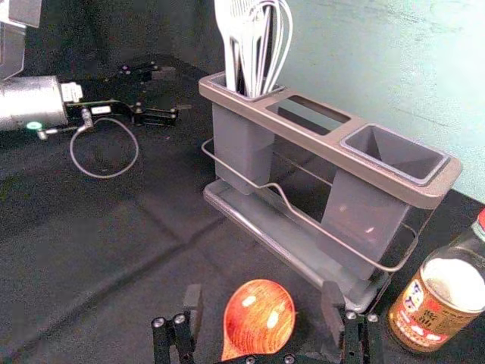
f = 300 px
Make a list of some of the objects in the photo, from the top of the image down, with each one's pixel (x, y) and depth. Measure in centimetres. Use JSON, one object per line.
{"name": "gray utensil holder rack", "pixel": [387, 185], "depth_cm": 19.9}
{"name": "glass sauce bottle", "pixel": [446, 293], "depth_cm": 21.1}

